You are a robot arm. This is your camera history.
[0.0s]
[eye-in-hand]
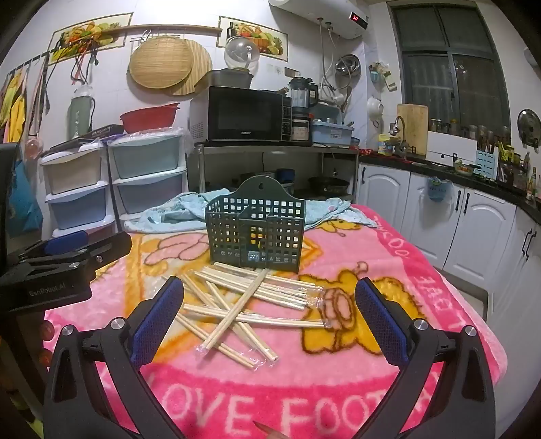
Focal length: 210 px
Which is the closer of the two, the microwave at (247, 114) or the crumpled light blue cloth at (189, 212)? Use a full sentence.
Looking at the microwave at (247, 114) and the crumpled light blue cloth at (189, 212), what sits nearer the lens is the crumpled light blue cloth.

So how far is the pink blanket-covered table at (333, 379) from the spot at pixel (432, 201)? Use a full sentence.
From the pink blanket-covered table at (333, 379) to the spot at pixel (432, 201) it is 1346 mm.

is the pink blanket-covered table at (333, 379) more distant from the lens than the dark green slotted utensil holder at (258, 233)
no

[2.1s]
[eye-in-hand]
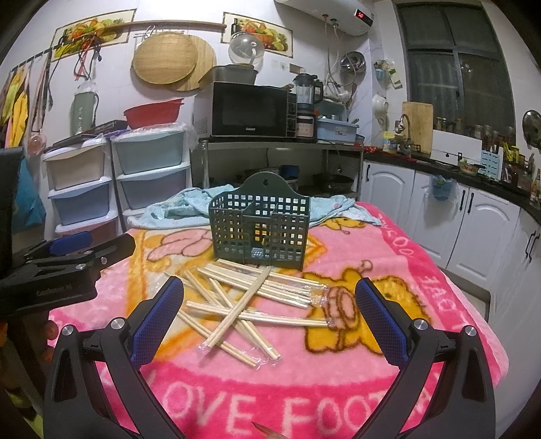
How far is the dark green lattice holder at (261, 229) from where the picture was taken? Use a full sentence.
From where the picture was taken, the dark green lattice holder at (261, 229) is about 379 mm away.

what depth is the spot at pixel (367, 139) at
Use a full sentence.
The image puts the spot at pixel (367, 139) at a depth of 1622 mm.

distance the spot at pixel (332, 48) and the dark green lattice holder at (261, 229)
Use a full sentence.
Between the spot at pixel (332, 48) and the dark green lattice holder at (261, 229), the distance is 1945 mm.

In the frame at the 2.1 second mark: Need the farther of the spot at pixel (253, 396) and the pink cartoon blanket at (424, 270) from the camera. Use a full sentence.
Between the spot at pixel (253, 396) and the pink cartoon blanket at (424, 270), the more distant from the lens is the pink cartoon blanket at (424, 270).

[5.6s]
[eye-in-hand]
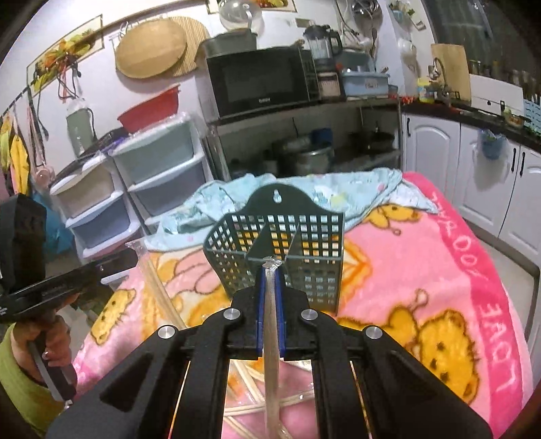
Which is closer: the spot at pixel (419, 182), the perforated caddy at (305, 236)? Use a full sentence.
Depth-wise, of the spot at pixel (419, 182) and the perforated caddy at (305, 236), the nearer is the perforated caddy at (305, 236).

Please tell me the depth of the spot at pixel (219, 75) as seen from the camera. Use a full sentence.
In this image, the depth of the spot at pixel (219, 75) is roughly 611 mm.

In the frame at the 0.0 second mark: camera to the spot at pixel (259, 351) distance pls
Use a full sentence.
Measured from the camera, the spot at pixel (259, 351) is 214 mm away.

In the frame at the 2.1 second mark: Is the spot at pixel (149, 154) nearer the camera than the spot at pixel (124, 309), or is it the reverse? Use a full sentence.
From the camera's viewpoint, the closer of the spot at pixel (149, 154) and the spot at pixel (124, 309) is the spot at pixel (124, 309).

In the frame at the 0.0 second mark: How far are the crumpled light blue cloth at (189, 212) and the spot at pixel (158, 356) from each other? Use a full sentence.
The segment joining the crumpled light blue cloth at (189, 212) and the spot at pixel (158, 356) has a length of 457 mm.

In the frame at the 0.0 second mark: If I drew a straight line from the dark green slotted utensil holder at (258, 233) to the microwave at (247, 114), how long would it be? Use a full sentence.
The 3D distance between the dark green slotted utensil holder at (258, 233) and the microwave at (247, 114) comes to 734 mm.

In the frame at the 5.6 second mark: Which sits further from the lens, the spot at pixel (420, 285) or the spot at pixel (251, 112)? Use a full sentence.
Between the spot at pixel (251, 112) and the spot at pixel (420, 285), the more distant from the lens is the spot at pixel (251, 112).

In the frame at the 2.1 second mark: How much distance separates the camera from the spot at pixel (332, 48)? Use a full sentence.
From the lens, the spot at pixel (332, 48) is about 1366 mm away.

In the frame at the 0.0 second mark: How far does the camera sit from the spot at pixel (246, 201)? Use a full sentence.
The z-distance from the camera to the spot at pixel (246, 201) is 422 mm.

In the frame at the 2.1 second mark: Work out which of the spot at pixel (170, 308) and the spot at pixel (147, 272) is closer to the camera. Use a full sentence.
Out of the spot at pixel (170, 308) and the spot at pixel (147, 272), closest to the camera is the spot at pixel (170, 308).

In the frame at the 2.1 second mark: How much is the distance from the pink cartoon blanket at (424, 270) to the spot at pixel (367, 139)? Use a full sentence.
The vector from the pink cartoon blanket at (424, 270) to the spot at pixel (367, 139) has a length of 1613 mm.

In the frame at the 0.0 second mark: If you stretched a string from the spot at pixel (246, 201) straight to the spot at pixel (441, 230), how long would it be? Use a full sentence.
In the real scene, the spot at pixel (246, 201) and the spot at pixel (441, 230) are separated by 1313 mm, point to point.

